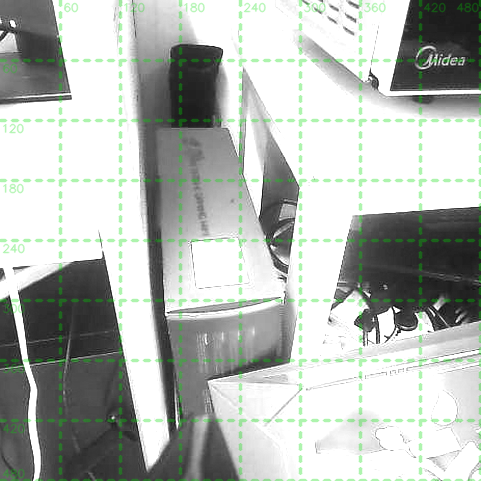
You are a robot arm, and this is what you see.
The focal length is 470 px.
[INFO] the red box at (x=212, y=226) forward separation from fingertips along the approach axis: 15 inches
